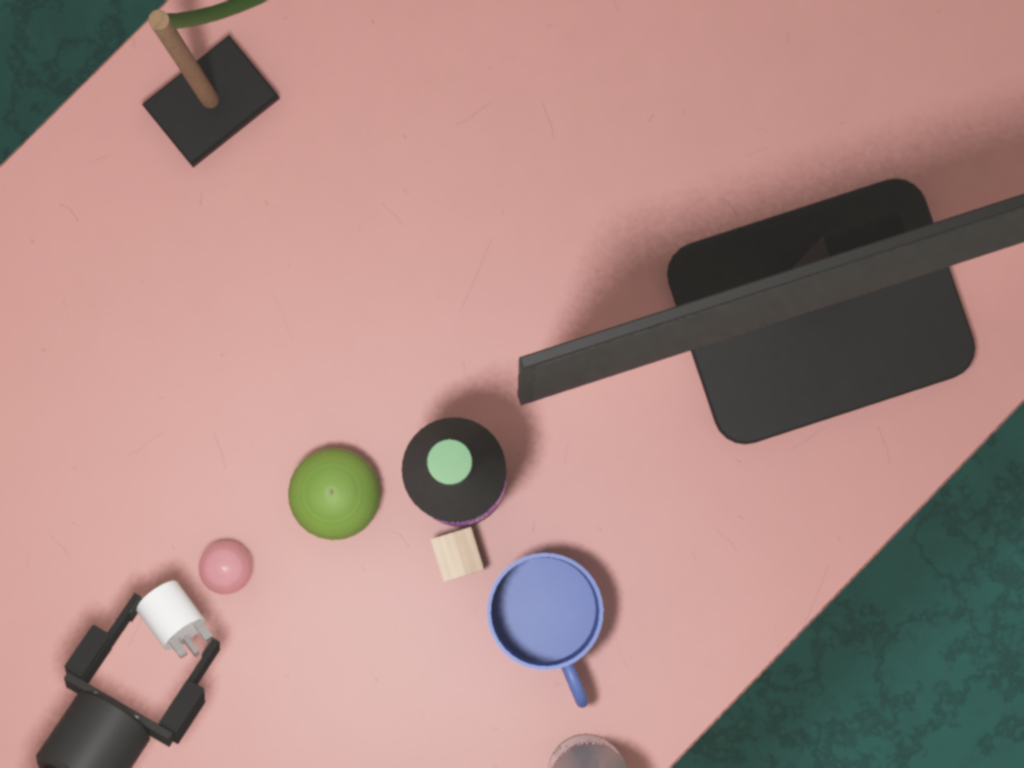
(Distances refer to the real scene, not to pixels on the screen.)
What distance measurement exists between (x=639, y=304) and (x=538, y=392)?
0.707ft

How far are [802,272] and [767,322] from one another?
10.91 inches

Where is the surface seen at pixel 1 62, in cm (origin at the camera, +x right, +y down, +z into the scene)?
(-62.4, -39.3, 276.7)

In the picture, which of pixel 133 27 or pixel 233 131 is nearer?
pixel 233 131

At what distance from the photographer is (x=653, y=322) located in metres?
1.424

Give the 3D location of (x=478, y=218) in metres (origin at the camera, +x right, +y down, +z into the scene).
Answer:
(-0.027, -0.135, 1.844)

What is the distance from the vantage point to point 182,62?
1.672 meters

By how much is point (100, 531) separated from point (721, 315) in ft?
1.948

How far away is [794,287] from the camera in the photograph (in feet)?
4.816

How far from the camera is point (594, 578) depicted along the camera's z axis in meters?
1.820

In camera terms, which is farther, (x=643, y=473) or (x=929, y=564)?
(x=929, y=564)

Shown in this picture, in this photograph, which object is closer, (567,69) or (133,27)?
(567,69)

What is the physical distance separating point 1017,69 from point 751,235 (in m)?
0.260

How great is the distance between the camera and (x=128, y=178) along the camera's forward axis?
1847 millimetres

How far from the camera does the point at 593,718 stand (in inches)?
71.31

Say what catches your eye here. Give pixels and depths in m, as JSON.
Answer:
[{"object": "ball", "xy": [225, 567], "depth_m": 1.779}, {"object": "bottle", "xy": [455, 471], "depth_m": 1.526}]

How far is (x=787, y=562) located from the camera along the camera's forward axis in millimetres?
1822

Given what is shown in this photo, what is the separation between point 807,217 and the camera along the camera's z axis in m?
1.834
